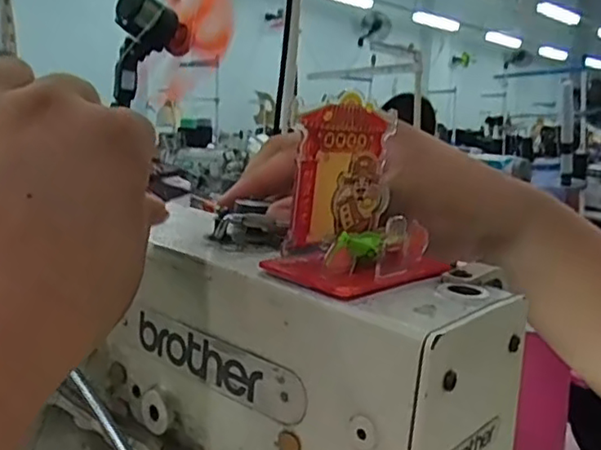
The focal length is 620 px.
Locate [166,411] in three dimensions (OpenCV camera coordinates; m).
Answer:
(-0.061, 0.085, 0.283)

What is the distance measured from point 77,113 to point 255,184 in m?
0.125

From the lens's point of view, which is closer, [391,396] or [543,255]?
[391,396]

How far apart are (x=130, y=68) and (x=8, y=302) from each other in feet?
5.457

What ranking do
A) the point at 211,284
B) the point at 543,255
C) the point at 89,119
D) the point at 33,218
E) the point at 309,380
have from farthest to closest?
the point at 543,255 → the point at 211,284 → the point at 309,380 → the point at 89,119 → the point at 33,218

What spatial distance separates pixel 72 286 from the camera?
0.592ft

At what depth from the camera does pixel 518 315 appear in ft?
0.810

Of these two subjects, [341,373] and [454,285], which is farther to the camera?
[454,285]

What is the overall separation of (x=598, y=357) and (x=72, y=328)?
1.008ft

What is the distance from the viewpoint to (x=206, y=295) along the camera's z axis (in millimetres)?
267

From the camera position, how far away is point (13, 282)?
0.554ft

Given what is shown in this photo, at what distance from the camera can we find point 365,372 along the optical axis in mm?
216

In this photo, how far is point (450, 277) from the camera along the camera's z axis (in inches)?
10.09

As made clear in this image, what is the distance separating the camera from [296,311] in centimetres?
23.6

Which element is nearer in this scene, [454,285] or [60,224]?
[60,224]

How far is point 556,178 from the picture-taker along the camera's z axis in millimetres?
2252

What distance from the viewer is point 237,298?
0.254m

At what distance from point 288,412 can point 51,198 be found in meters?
0.119

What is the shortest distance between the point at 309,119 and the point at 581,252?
0.616 ft

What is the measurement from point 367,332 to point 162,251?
0.392 feet

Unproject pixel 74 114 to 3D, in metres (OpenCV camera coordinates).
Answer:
(-0.075, -0.037, 0.206)

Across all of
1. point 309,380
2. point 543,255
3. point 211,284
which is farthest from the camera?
point 543,255

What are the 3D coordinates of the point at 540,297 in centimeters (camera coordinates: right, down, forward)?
(13.7, 4.1, 35.6)
